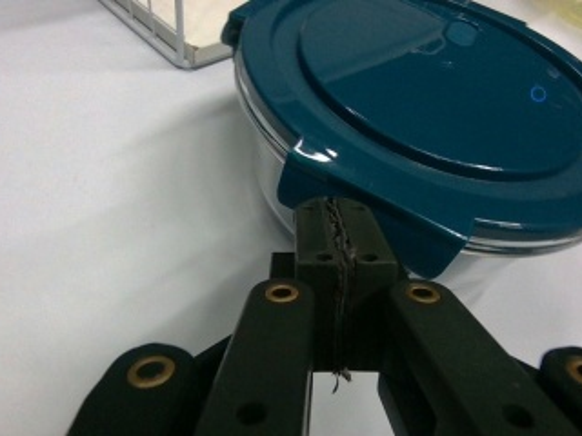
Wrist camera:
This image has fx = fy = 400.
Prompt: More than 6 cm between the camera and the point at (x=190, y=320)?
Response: yes

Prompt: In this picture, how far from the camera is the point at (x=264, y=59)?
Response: 13 cm

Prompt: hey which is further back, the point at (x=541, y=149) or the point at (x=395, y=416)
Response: the point at (x=541, y=149)

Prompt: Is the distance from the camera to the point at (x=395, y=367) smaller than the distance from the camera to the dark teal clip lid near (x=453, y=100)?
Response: yes

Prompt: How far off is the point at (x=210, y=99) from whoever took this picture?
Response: 22 cm

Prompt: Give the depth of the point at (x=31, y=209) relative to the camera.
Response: 16 cm

